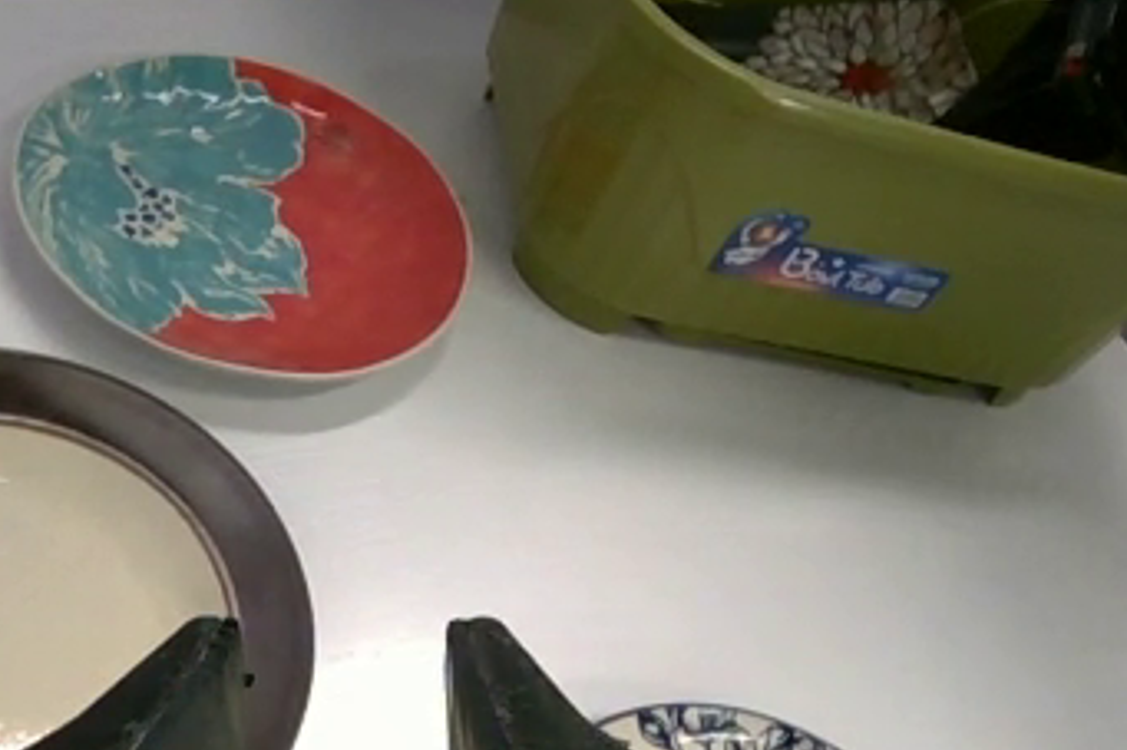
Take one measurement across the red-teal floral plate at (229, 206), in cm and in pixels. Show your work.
Actual size ≈ 21.1 cm
Edges: (19, 141), (465, 289)
Size in pixels = √((465 - 19)² + (289 - 141)²) = 470 px
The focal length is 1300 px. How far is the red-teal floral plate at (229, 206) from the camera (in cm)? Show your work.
Distance from the camera = focal length · actual size / size in pixels = 1300 · 21.1 / 470 = 58.4 cm
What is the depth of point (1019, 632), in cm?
61.5
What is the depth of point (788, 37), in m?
0.748
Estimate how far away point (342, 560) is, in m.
0.515
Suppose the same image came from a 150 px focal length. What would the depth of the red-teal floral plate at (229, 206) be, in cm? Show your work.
Distance from the camera = focal length · actual size / size in pixels = 150 · 21.1 / 470 = 6.7 cm
